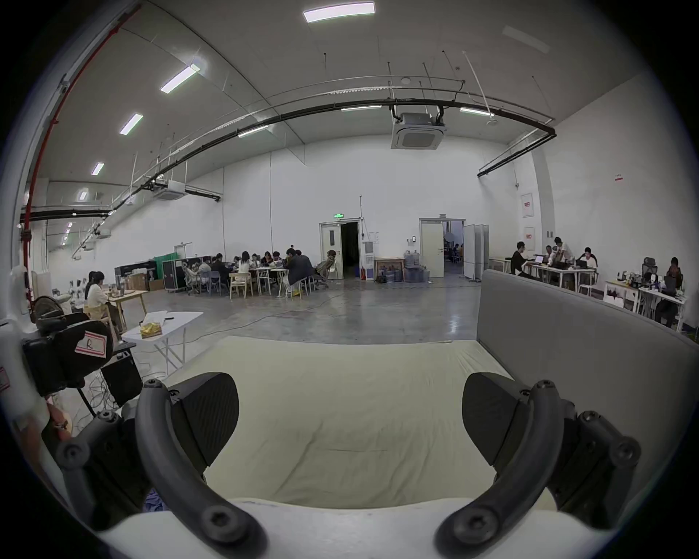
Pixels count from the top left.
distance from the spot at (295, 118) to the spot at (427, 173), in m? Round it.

Looks like 4.82 m.

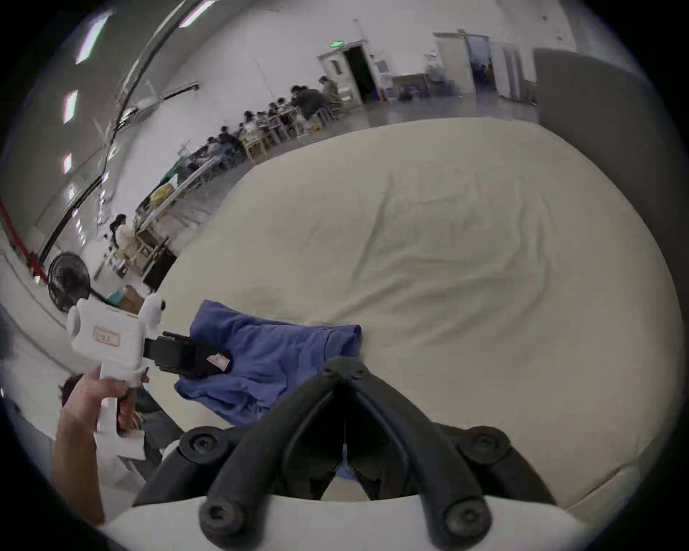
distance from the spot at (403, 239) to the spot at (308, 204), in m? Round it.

Looks like 0.34 m.

